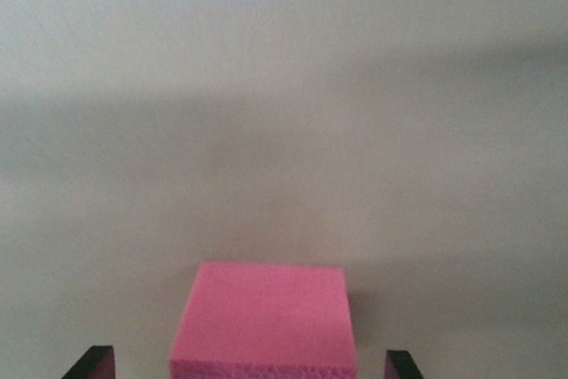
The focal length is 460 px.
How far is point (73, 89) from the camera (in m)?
0.163
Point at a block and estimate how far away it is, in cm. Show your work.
Location: (264, 363)
Opposite edges: (170, 370), (355, 370)
Size in pixels = 355 − 170 = 185 px
True size ≈ 5.3 cm
Depth = focal length × true size ÷ size in pixels = 460 × 5.3 ÷ 185 = 13.2 cm
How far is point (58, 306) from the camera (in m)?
0.200
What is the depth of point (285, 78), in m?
0.160
